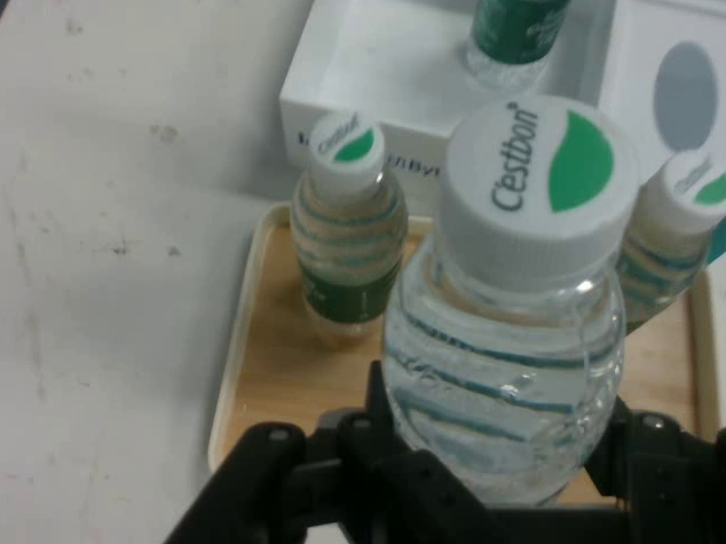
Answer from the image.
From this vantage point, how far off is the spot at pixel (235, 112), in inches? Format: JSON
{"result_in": 20.8}

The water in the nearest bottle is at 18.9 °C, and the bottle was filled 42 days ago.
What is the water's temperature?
18.9 °C

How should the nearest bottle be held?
Firmly but without squeezing hard.

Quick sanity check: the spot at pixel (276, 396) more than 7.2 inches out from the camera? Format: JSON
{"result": true}

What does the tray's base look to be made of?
It looks like wood, or something with a wood-like finish.

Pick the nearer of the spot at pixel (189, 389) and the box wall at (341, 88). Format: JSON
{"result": "spot at pixel (189, 389)"}

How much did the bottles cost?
I can't tell their price from the photo.

